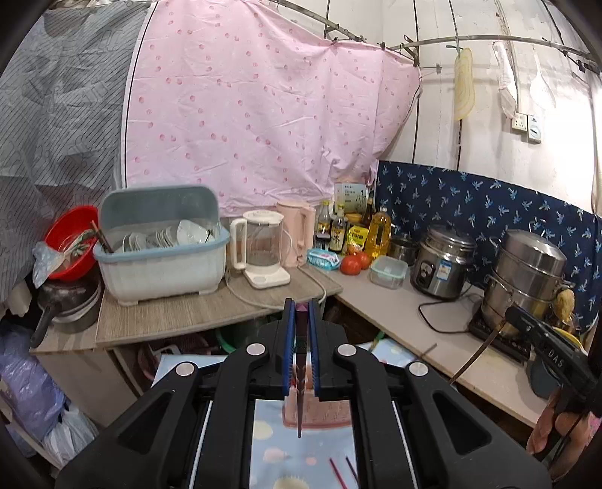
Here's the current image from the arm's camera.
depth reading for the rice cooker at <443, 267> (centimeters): 76.2
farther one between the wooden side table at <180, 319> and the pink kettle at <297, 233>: pink kettle
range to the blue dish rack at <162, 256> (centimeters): 51.9
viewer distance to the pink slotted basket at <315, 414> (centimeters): 34.1
